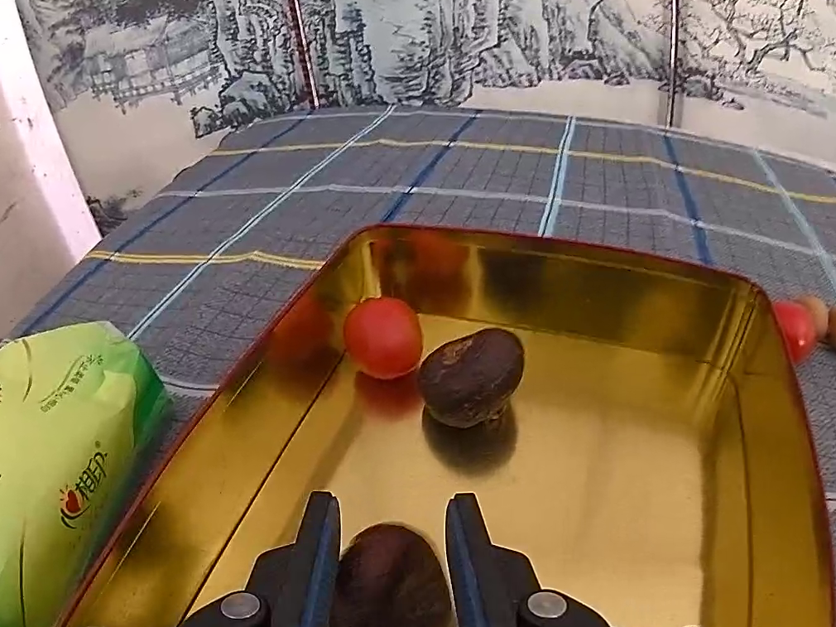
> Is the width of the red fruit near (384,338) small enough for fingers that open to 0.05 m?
Yes.
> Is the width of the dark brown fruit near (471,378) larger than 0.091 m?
No.
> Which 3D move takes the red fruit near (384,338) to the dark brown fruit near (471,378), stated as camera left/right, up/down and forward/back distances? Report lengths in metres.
0.031 m to the right, 0.016 m down and 0.022 m back.
